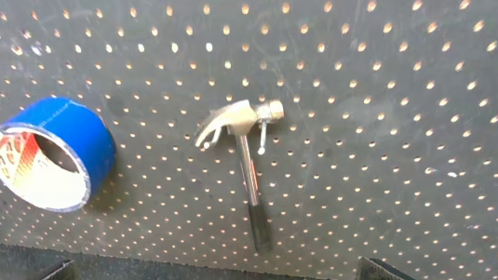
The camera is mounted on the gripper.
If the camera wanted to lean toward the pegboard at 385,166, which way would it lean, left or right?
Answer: right
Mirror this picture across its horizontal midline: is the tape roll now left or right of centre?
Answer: left
